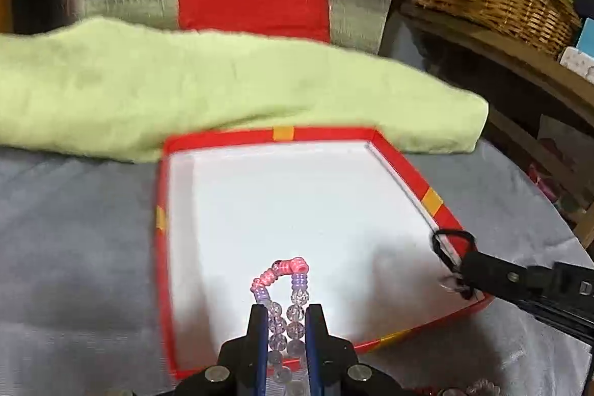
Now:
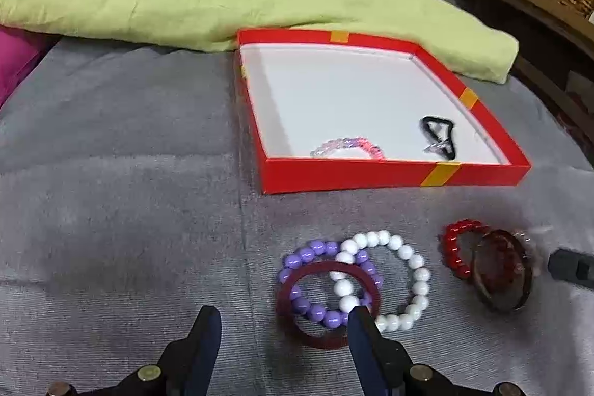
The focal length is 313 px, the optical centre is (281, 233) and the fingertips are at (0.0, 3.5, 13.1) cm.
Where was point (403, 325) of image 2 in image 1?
out of view
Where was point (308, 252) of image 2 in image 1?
out of view
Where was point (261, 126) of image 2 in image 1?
[174, 291]
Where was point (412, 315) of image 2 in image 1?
out of view
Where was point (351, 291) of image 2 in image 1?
out of view
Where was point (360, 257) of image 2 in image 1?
out of view
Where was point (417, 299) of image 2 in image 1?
out of view
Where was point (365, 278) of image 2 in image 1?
out of view
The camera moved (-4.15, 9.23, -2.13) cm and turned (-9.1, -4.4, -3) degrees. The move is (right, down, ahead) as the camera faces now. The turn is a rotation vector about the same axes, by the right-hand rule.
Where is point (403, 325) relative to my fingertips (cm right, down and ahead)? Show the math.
Match in image 1: out of view, so can't triangulate
Depth ~ 15.7 cm
Right of the camera ~ 6.7 cm
Down from the camera ~ 5.0 cm
Offset = (right, down, depth) - fingertips = (6.7, 5.0, 15.7) - (0.0, 3.5, 13.1) = (6.7, 1.5, 2.6) cm
Between the fingers? no
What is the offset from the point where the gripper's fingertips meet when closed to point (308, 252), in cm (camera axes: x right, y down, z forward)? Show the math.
Match in image 1: out of view, so can't triangulate
Depth ~ 18.1 cm
Right of the camera = (x - centre x) * depth / focal length = (308 - 281) * 18.1 / 313 = 1.6 cm
Down from the camera = (y - centre y) * depth / focal length = (252 - 233) * 18.1 / 313 = 1.1 cm
Offset = (right, down, depth) - fingertips = (1.6, 1.1, 18.1) - (0.0, 3.5, 13.1) = (1.6, -2.4, 5.0) cm
Between the fingers? no
